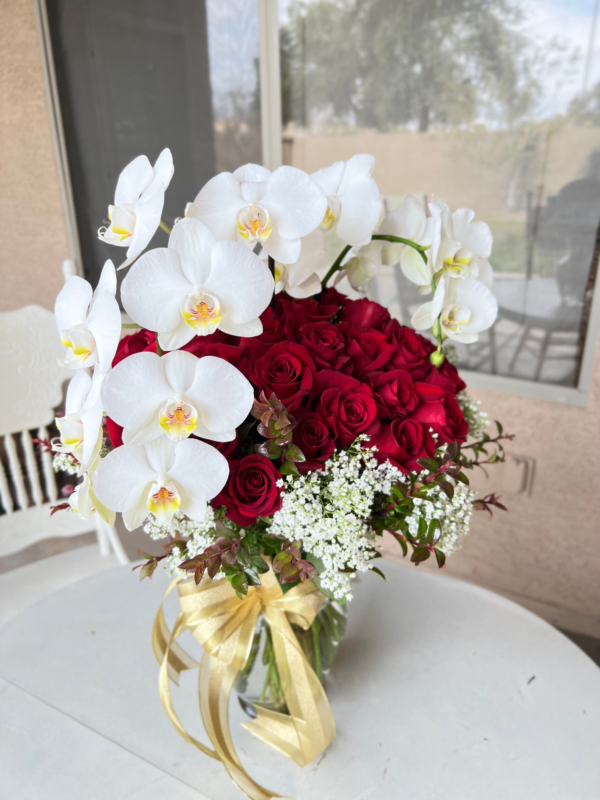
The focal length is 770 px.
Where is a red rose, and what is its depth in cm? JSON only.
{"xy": [344, 405], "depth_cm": 54.2}
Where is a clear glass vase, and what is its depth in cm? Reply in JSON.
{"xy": [265, 665], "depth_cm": 66.7}
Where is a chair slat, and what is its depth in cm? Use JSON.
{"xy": [32, 468], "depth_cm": 104.8}
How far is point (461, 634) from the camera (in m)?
0.777
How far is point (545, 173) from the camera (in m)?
1.248
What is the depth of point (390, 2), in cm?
131.8
